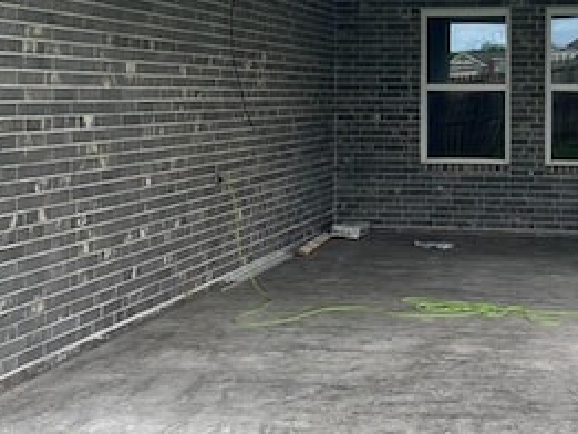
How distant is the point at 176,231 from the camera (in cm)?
661

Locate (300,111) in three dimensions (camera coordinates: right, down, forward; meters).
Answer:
(0.11, -1.02, 8.86)

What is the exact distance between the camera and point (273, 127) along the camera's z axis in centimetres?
821

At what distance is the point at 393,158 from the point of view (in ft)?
32.1

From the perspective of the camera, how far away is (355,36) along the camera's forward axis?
9747 millimetres

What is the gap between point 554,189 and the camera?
9.24m

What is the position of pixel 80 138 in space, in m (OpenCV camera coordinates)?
(-1.16, -0.46, 5.44)

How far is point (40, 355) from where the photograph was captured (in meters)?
5.21

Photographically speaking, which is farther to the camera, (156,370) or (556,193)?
(556,193)

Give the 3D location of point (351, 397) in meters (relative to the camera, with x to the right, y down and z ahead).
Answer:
(0.31, 0.86, 4.51)

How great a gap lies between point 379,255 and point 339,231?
1113 mm

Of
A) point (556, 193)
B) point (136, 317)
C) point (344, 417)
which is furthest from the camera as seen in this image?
point (556, 193)

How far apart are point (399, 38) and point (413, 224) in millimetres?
2007

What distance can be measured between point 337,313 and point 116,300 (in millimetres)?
1411

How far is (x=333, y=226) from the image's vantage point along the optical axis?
9.70m

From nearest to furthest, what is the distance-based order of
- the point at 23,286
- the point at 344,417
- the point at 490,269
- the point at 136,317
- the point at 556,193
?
1. the point at 344,417
2. the point at 23,286
3. the point at 136,317
4. the point at 490,269
5. the point at 556,193

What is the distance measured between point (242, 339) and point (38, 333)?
1128 mm

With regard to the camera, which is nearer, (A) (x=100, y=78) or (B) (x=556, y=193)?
(A) (x=100, y=78)

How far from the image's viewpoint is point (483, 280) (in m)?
7.18

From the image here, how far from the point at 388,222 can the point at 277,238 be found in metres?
1.86

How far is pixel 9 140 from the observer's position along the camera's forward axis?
485 centimetres

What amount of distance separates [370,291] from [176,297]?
1.40 m
